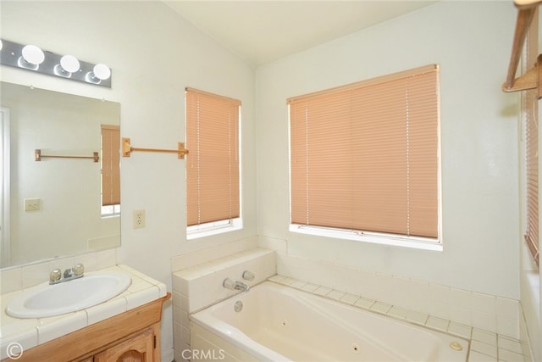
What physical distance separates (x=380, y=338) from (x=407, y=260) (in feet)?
1.86

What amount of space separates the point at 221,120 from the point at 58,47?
1228 mm

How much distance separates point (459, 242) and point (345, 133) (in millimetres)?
1115

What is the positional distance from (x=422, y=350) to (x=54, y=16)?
2.97m

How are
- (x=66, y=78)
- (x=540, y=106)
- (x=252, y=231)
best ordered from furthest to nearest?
(x=252, y=231)
(x=66, y=78)
(x=540, y=106)

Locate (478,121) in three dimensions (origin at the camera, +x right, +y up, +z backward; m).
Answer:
(1.29, 0.37, -1.68)

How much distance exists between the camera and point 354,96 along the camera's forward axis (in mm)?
2186

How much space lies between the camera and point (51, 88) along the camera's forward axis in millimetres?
1554

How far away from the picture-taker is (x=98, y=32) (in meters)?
1.74

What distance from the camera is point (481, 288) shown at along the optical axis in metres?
1.68

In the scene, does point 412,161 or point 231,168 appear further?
point 231,168

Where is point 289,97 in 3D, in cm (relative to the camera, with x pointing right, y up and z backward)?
(17, 80, -258)

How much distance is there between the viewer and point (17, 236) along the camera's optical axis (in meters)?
1.44

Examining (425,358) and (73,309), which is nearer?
(73,309)

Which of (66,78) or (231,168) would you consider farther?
(231,168)

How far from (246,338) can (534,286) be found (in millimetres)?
1475

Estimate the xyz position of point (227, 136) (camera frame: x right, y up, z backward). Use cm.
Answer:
(-41, 43, -256)

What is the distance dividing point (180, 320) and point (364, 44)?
99.9 inches

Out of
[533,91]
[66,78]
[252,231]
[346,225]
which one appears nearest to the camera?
[533,91]

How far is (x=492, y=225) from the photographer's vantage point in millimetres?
1641

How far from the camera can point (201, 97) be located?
2346mm

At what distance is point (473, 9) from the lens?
5.50 ft

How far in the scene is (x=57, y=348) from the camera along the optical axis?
112cm
